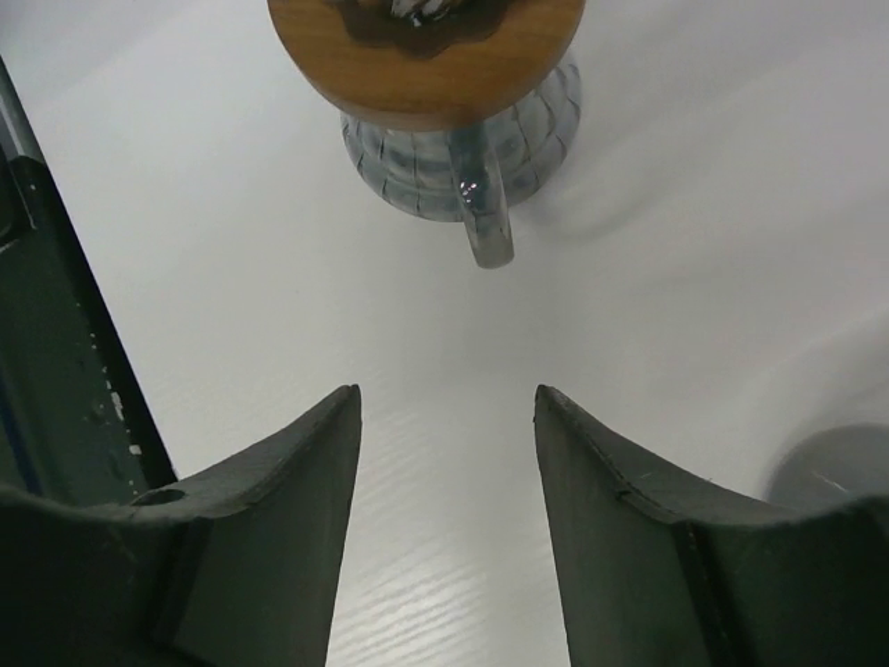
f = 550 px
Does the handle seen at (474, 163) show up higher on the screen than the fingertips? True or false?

True.

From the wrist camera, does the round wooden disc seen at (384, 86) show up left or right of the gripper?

Left.

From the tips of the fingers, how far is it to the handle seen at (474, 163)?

8 cm.

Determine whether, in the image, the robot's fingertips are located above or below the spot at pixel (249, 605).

Above.

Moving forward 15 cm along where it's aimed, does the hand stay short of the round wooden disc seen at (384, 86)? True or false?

False.

